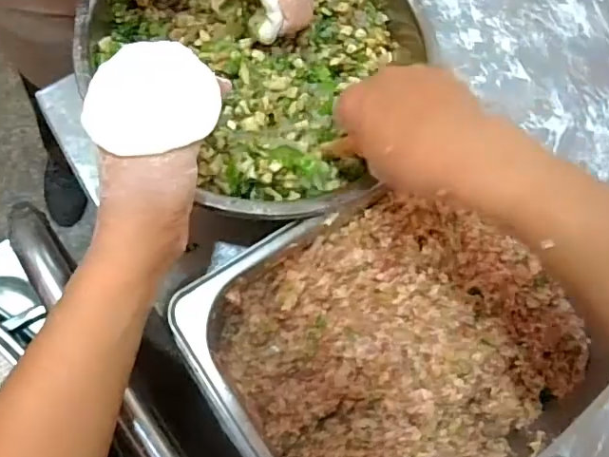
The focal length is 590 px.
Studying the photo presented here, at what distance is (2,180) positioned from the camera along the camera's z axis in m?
1.005

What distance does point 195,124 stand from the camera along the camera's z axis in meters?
0.302

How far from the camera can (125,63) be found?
0.309m

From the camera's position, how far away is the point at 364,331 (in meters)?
0.443

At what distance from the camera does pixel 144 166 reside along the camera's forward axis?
29.3 cm

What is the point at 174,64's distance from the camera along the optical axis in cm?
30.9

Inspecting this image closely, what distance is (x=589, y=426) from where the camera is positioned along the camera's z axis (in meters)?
0.515

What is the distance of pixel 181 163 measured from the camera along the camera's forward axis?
30.0 centimetres

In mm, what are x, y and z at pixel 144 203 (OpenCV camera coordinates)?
(-82, -13, 293)

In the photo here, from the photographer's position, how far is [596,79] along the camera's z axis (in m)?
0.626
